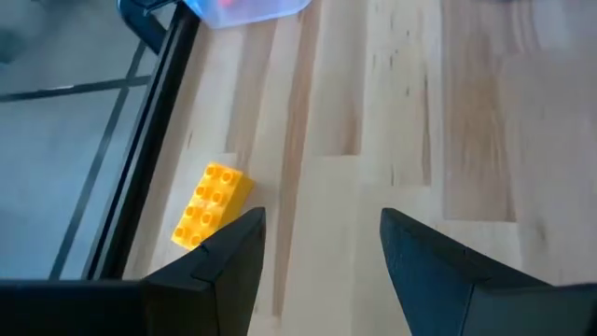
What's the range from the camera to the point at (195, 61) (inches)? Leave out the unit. 12.3
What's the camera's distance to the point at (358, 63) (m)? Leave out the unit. 0.243
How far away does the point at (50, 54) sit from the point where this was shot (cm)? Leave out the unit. 219.7
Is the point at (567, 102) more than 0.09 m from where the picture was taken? Yes
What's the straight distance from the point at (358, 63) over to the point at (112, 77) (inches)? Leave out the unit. 80.6
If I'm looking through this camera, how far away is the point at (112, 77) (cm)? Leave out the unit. 182.9
